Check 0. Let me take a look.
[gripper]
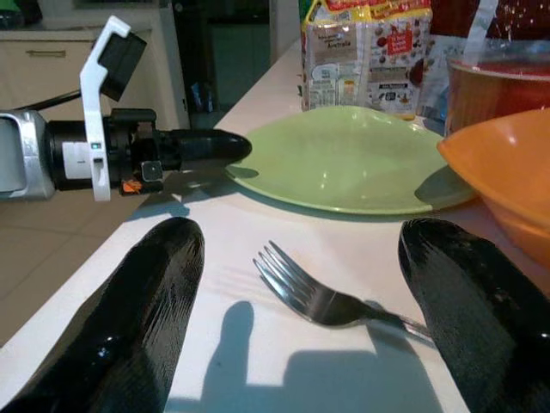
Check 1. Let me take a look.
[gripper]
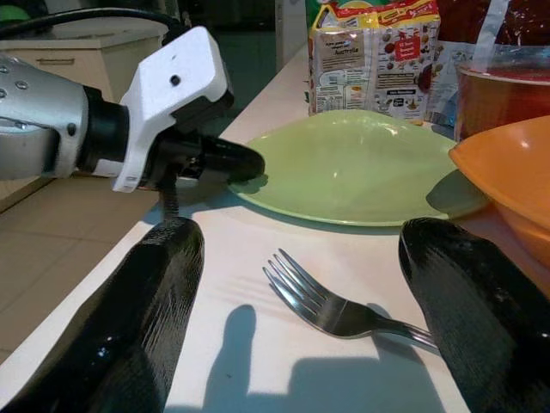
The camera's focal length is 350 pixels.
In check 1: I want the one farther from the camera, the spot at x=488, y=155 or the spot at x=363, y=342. The spot at x=488, y=155.
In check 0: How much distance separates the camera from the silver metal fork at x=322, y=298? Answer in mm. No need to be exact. Approx. 182 millimeters.
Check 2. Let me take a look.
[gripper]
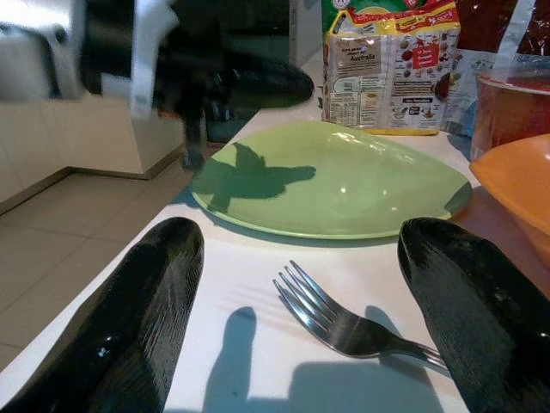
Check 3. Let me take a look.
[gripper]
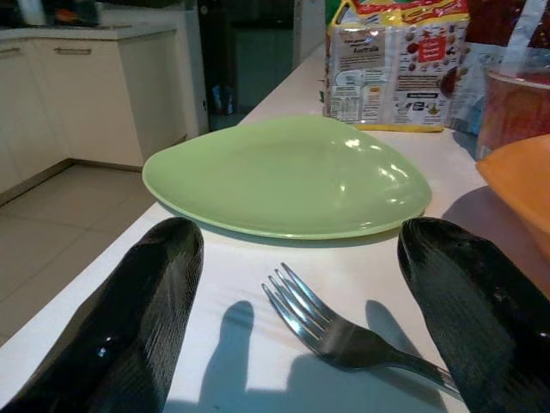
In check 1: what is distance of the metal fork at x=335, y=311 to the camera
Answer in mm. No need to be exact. Approx. 177 millimeters.
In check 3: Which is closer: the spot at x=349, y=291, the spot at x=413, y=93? The spot at x=349, y=291.
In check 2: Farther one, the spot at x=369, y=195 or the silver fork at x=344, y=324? The spot at x=369, y=195.
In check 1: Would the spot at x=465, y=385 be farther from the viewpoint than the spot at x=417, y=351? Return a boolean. False
